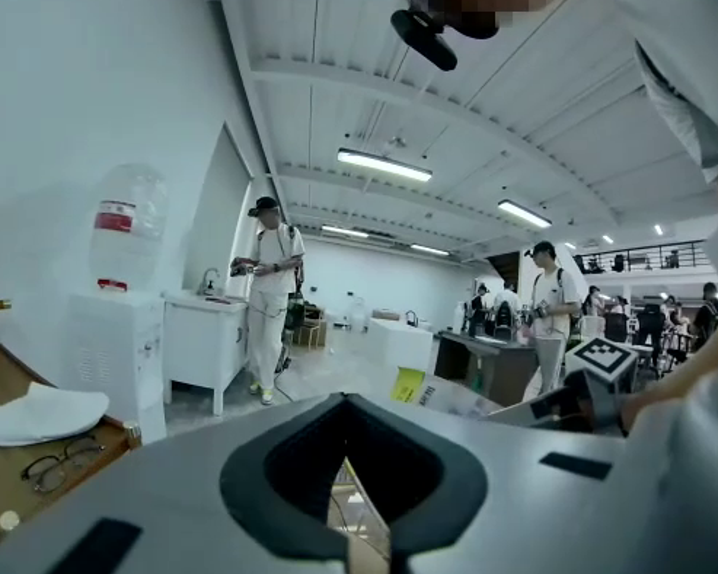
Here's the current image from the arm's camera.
Query: Please report the distance between the lens and the spot at x=326, y=111.
Result: It's about 2.10 meters away.
Query: distance camera the spot at x=409, y=306
Result: Looks like 4.80 meters.
Query: Tell me how far into the scene the spot at x=529, y=172 sits, measured from the camera.
Result: Close to 2.47 meters.
